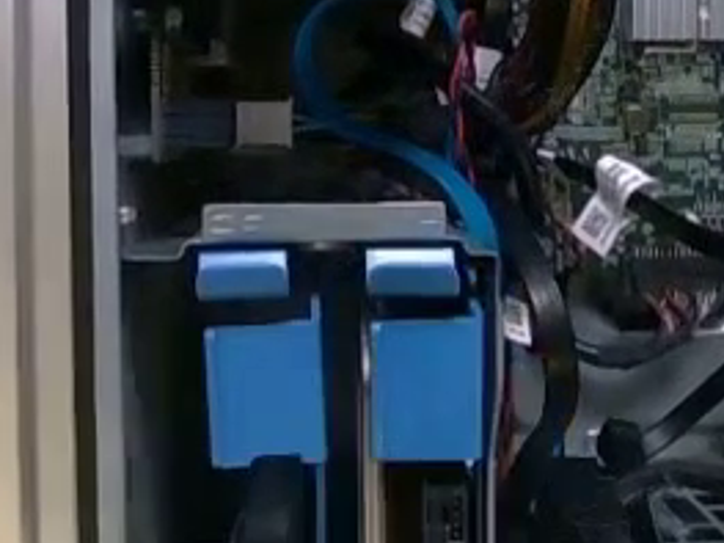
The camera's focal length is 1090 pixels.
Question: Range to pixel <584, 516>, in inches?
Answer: 5.3

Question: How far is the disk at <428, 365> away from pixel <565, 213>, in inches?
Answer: 3.2

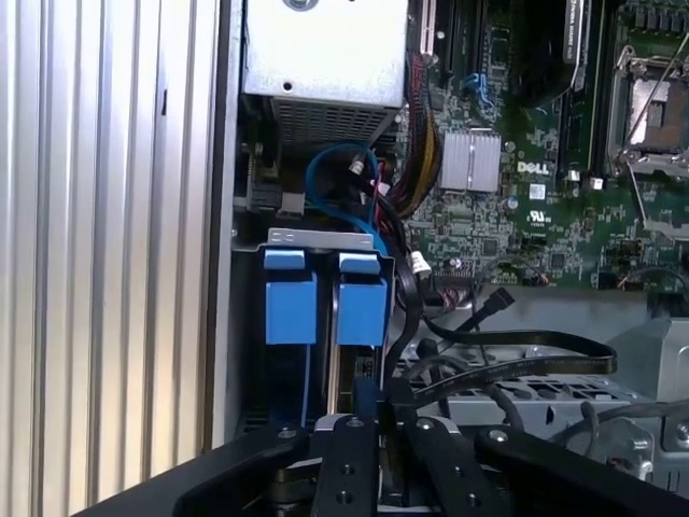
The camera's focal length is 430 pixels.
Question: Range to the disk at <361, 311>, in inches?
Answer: 7.1

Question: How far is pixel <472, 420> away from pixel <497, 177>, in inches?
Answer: 7.1

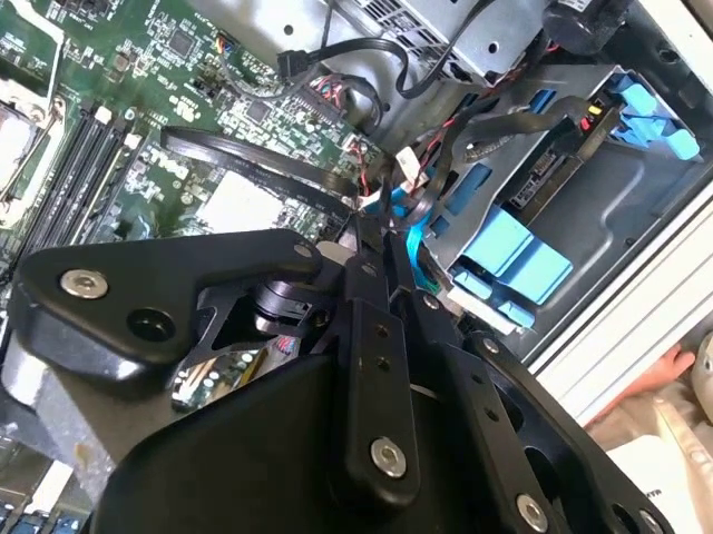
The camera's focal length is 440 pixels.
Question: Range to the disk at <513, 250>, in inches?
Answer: 8.1

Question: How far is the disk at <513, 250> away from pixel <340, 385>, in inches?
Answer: 5.9

